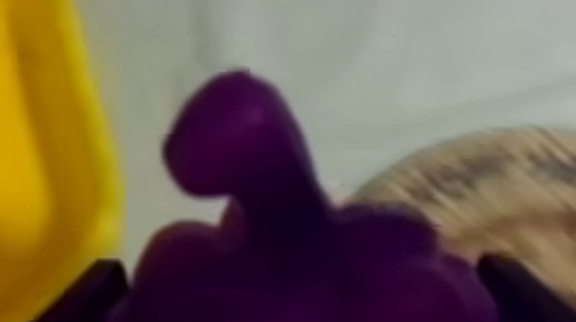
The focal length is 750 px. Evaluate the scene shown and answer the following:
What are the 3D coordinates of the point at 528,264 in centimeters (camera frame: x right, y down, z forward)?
(14.0, 6.1, 42.0)

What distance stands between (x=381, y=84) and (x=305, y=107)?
48mm

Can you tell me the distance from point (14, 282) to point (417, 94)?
253 mm

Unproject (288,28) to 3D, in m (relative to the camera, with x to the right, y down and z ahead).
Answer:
(0.000, -0.078, 0.440)

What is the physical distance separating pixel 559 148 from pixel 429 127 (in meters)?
0.082

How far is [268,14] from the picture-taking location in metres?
0.441

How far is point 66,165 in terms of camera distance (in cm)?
39.0

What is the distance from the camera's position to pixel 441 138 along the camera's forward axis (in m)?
0.435

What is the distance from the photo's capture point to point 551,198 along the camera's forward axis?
428 mm

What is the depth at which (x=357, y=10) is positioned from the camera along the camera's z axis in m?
0.449

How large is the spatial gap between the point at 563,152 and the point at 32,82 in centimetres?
31.4

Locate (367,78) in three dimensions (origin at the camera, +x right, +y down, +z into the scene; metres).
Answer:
(0.047, -0.048, 0.438)

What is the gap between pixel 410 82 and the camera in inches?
17.37

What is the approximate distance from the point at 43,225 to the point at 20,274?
29mm

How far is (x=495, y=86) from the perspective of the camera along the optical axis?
0.449 meters

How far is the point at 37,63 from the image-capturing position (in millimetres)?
407

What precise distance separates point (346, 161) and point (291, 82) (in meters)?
0.056

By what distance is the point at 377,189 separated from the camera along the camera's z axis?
0.413 meters
